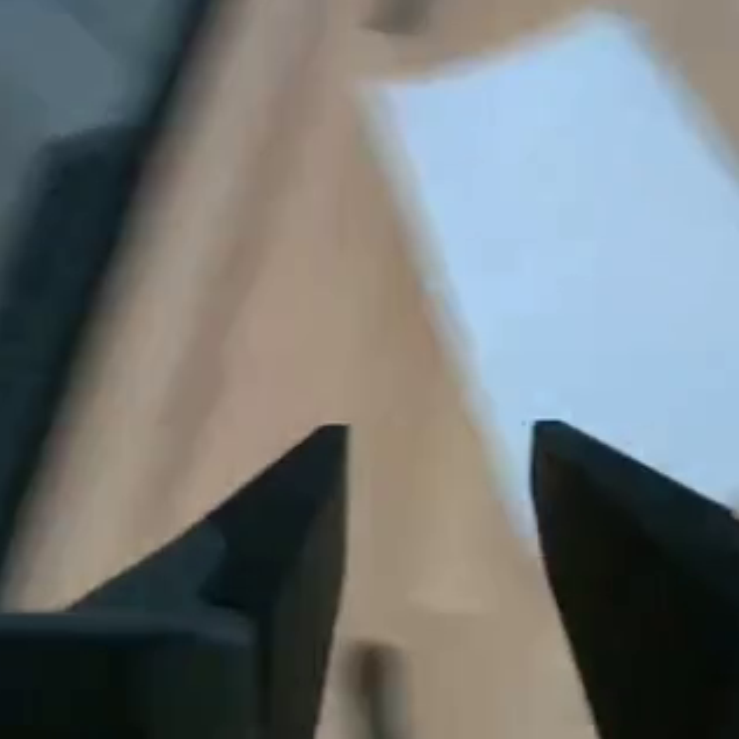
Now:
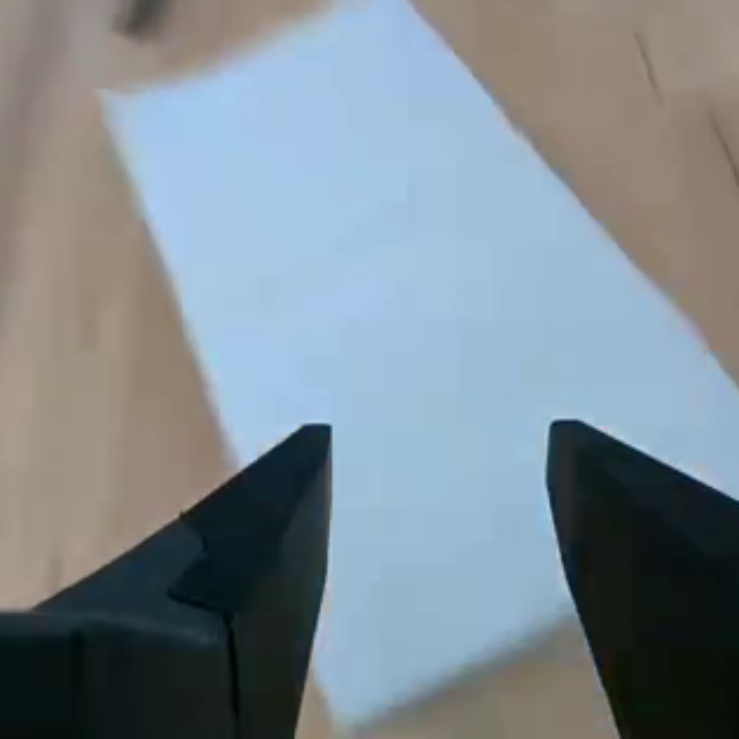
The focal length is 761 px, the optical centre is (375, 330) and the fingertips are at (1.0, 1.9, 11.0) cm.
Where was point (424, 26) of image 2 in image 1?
[643, 59]
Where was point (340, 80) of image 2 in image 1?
[570, 93]
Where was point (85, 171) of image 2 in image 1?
[344, 144]
